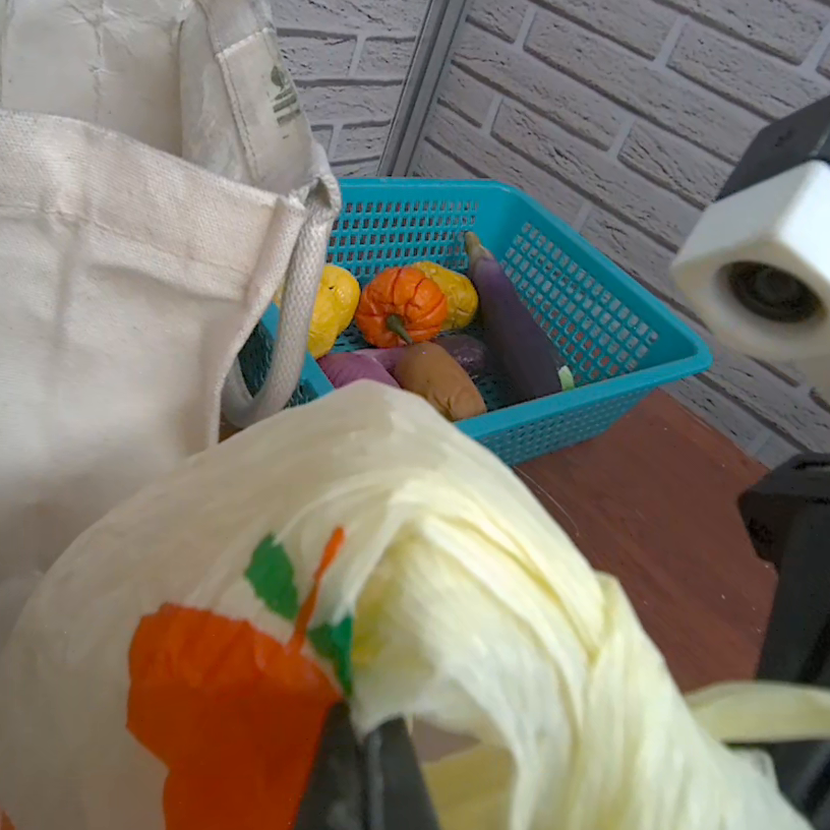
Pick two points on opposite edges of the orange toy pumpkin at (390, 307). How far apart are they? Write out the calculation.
Real span ≈ 7.5 cm
Opposite edges: (356, 312), (447, 299)
Span in pixels = √((447 - 356)² + (312 - 299)²) = 92 px
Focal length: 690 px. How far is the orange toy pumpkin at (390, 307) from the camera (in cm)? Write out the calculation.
Distance from the camera = focal length × real span / span in pixels = 690 × 7.5 / 92 = 56.2 cm
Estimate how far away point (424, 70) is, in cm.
81.9
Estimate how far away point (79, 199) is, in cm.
20.0
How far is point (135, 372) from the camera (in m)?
0.232
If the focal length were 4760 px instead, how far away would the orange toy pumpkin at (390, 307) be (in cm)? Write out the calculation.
Distance from the camera = focal length × real span / span in pixels = 4760 × 7.5 / 92 = 388.0 cm
